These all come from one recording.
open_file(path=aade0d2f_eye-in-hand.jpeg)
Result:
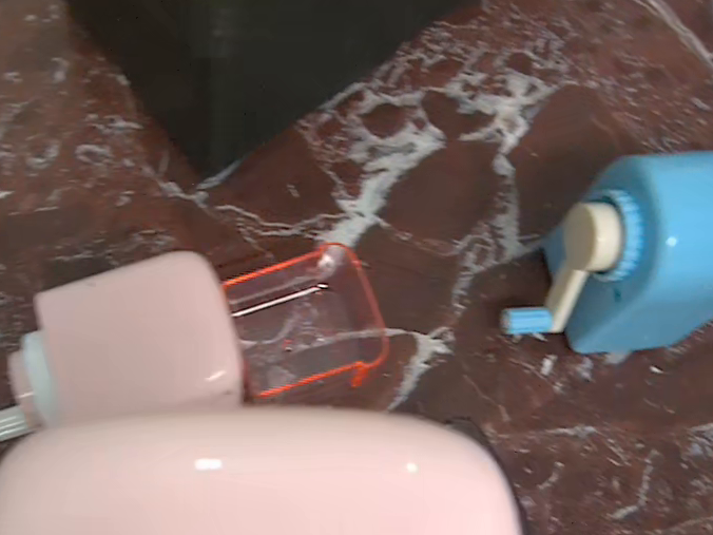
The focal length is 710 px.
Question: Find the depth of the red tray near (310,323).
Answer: 33.2 centimetres

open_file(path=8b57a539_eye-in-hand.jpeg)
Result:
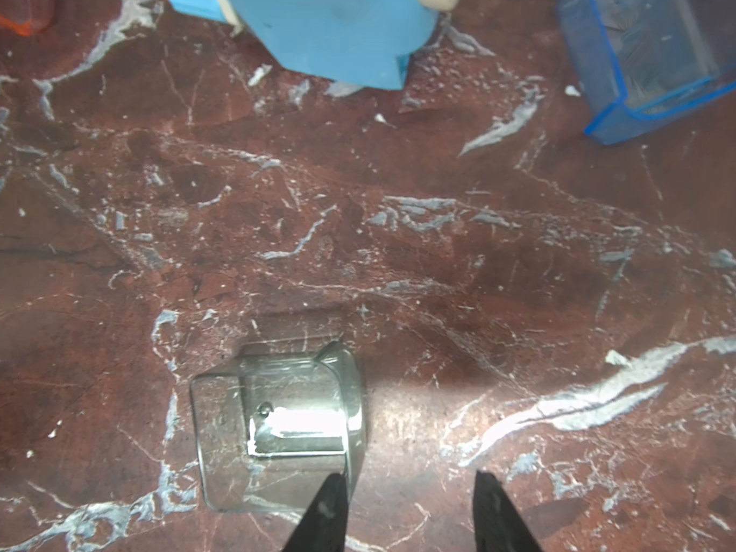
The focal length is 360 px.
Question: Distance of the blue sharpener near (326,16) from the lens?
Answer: 10.2 centimetres

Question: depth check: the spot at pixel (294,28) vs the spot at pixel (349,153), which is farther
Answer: The spot at pixel (349,153)

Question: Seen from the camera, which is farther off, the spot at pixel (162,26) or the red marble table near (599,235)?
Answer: The spot at pixel (162,26)

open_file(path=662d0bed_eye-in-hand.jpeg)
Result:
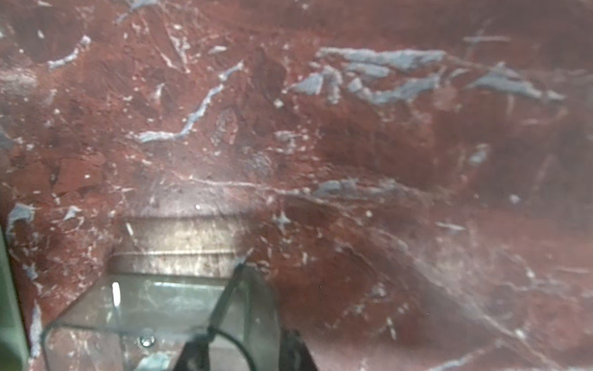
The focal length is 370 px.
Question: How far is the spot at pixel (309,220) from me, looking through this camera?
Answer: 10.6 centimetres

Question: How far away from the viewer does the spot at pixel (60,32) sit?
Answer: 9.4 centimetres

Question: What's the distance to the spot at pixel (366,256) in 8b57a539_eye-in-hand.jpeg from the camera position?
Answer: 15.2 centimetres

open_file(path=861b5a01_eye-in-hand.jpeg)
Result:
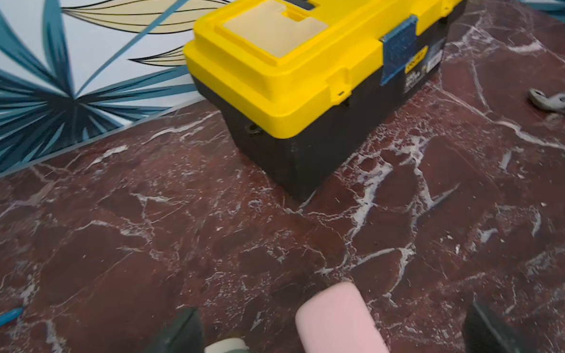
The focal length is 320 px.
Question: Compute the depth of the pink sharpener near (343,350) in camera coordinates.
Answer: 24.1 centimetres

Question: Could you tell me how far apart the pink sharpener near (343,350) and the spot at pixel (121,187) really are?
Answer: 35.7 centimetres

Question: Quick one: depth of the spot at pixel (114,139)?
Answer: 53.2 centimetres

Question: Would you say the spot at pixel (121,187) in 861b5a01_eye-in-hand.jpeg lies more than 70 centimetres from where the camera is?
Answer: No

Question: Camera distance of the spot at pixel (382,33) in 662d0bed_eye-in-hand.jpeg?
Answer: 9.1 centimetres

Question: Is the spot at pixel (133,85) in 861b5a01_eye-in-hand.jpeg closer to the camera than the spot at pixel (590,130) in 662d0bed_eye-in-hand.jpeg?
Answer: No

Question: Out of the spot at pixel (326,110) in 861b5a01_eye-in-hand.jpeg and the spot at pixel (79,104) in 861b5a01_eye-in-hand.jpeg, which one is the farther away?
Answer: The spot at pixel (79,104) in 861b5a01_eye-in-hand.jpeg

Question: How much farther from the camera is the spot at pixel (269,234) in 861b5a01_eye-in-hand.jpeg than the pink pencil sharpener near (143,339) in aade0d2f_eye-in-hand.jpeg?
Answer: 16.0 centimetres

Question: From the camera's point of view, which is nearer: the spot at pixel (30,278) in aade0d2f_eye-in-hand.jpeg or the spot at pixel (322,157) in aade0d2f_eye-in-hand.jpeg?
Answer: The spot at pixel (30,278) in aade0d2f_eye-in-hand.jpeg

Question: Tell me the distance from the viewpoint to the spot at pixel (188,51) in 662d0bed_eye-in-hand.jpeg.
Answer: 9.4 centimetres

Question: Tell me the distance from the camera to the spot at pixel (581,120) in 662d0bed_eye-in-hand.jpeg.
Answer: 9.5 centimetres

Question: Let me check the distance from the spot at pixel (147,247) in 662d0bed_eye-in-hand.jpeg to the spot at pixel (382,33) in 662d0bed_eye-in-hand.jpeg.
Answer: 8.8 centimetres

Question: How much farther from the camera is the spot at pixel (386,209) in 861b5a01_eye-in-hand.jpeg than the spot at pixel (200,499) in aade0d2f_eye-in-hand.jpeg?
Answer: 31.8 centimetres

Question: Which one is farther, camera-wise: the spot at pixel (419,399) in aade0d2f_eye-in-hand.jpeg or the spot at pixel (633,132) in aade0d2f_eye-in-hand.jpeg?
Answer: The spot at pixel (633,132) in aade0d2f_eye-in-hand.jpeg

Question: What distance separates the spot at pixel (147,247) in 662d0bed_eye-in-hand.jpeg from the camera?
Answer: 11.2 centimetres

